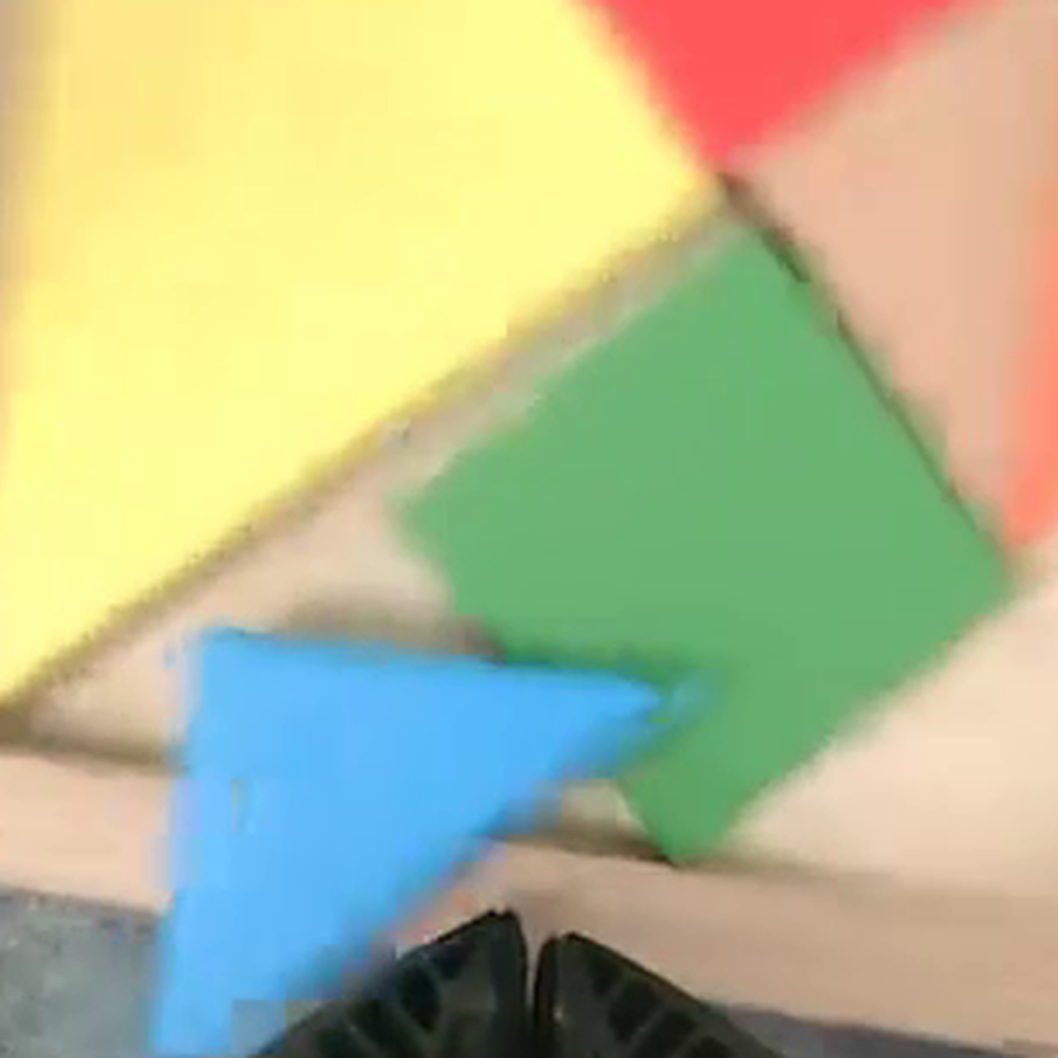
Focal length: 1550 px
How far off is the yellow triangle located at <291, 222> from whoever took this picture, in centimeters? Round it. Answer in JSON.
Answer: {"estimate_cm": 12}
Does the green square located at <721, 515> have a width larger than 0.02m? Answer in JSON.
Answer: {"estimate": true}
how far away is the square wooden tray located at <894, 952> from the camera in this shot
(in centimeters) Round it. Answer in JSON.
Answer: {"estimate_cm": 13}
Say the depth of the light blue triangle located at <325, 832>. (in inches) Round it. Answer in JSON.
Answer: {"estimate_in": 5}
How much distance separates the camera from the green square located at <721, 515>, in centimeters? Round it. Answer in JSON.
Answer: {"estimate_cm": 13}
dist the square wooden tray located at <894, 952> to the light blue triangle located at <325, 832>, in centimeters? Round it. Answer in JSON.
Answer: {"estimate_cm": 5}
